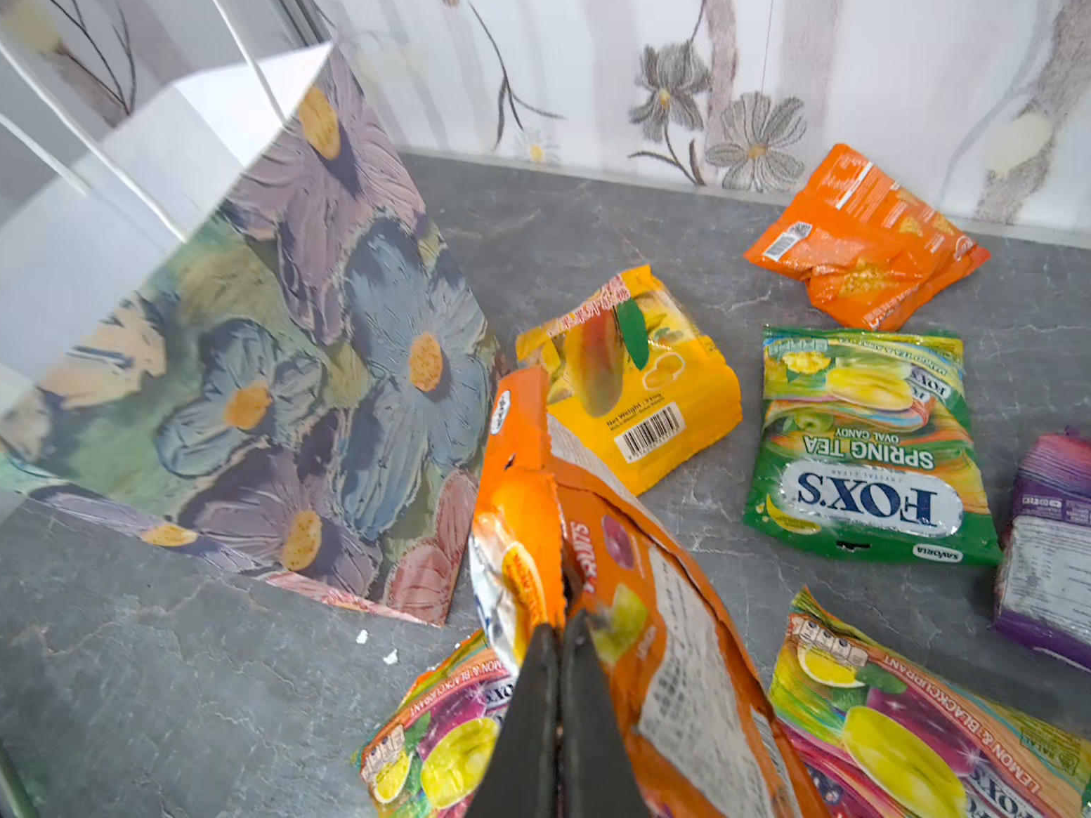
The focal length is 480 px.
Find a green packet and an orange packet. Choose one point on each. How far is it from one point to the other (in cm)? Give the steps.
Green packet: at (866, 477), depth: about 30.1 cm
Orange packet: at (861, 240), depth: about 38.5 cm
Gap across the image: about 17.2 cm
Depth gap = 38.5 - 30.1 = 8.4 cm
Distance = sqrt(gap across the image^2 + depth gap^2) = sqrt(17.2^2 + 8.4^2) = 19.1 cm
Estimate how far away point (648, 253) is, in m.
0.491
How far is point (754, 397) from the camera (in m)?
0.381
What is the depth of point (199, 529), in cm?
18.3
